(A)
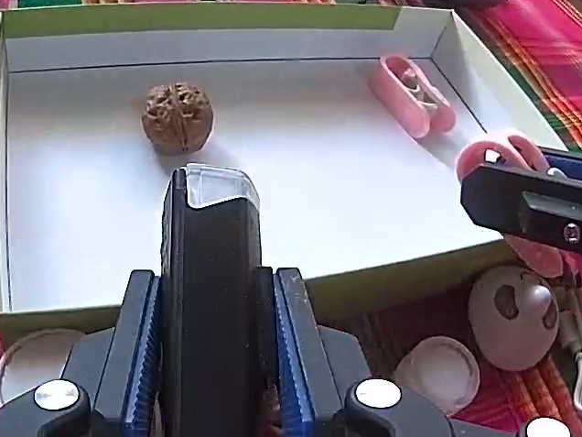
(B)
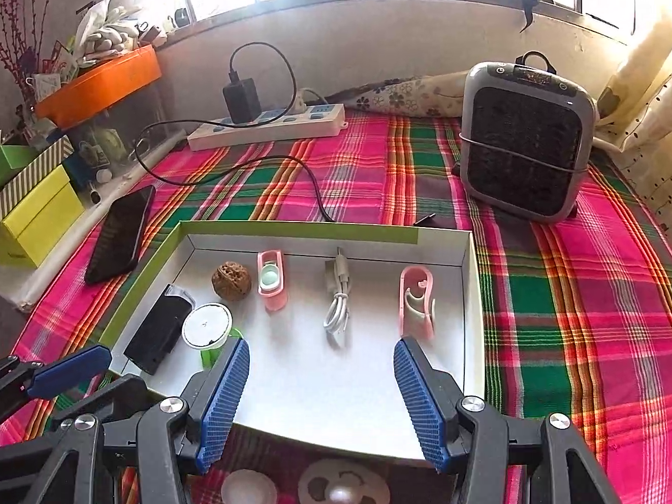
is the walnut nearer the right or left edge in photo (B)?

Left.

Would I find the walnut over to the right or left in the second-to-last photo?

Left.

